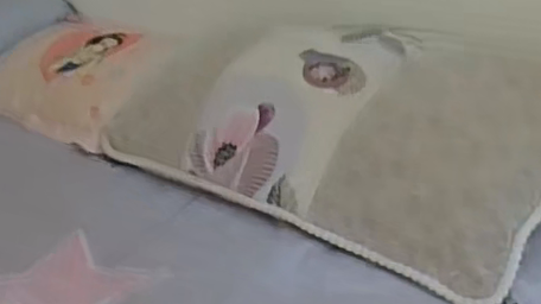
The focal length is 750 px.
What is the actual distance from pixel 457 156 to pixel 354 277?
0.514 ft

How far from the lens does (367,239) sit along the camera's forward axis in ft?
2.572

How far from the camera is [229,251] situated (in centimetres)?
82.8

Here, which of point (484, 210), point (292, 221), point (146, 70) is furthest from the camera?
point (146, 70)

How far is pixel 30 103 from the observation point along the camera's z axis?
120.7 cm

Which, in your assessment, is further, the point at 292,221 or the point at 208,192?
the point at 208,192

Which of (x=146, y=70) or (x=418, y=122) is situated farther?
(x=146, y=70)

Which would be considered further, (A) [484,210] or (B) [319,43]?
(B) [319,43]

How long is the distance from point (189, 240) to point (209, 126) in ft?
0.507

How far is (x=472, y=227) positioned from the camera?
0.731 meters

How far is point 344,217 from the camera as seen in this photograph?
31.53 inches

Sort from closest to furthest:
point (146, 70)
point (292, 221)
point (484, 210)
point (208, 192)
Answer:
point (484, 210) < point (292, 221) < point (208, 192) < point (146, 70)

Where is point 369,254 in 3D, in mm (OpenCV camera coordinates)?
(100, 106, 786)

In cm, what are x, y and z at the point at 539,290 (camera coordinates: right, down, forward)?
(25.1, 13.1, 73.7)

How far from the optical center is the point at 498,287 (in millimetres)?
728

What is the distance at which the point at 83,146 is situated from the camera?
107.4 cm

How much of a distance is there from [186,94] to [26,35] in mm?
502

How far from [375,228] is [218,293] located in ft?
0.564

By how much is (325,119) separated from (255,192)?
0.115 m

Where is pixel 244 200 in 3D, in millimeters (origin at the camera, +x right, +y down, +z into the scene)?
(-31, 57, 886)

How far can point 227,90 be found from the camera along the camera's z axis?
3.122 feet

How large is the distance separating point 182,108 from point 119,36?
0.320 m

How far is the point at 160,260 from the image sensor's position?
0.828 meters
